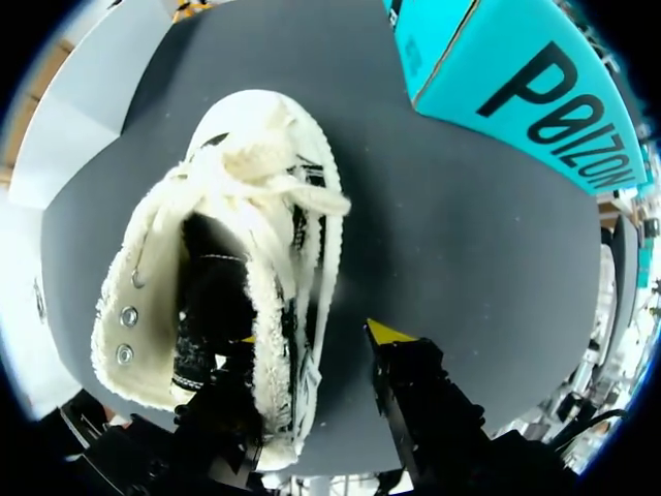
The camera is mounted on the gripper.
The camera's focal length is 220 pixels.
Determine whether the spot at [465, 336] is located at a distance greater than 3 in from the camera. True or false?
True
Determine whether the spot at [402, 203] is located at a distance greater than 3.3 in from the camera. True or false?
True
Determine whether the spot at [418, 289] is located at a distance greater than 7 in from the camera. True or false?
False
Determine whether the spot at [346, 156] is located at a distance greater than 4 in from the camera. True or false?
True
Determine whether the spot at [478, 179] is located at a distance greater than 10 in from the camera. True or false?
False
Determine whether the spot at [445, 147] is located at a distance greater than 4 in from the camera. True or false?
True
